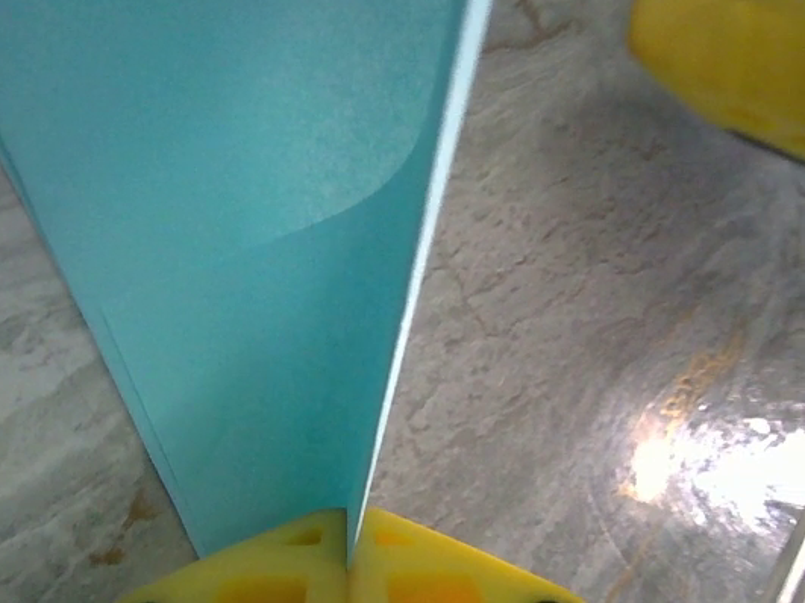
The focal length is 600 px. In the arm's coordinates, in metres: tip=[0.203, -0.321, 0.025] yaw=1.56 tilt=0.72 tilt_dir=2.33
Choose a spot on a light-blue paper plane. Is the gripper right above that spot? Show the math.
Light-blue paper plane: pixel (222, 129)
Where the gripper would land: (305, 522)
Error right in the image ≈ -0.017 m
Error up in the image ≈ 0.065 m
Image right, in the arm's axes = (cos(yaw), sin(yaw)) = (cos(1.56), sin(1.56)) = (0.011, 1.000)
Image up, in the arm's axes = (-sin(yaw), cos(yaw)) = (-1.000, 0.011)
Move = error right · image right + error up · image up = -0.017 · (0.011, 1.000) + 0.065 · (-1.000, 0.011) = (-0.065, -0.016) m
Target = tip + move = (0.203, -0.321) + (-0.065, -0.016) = (0.138, -0.337) m
Distance to move = √((-0.065)² + (-0.016)²) = 0.067 m
Lined up (within 0.02 m)? 0.067 ≥ 0.02, so no
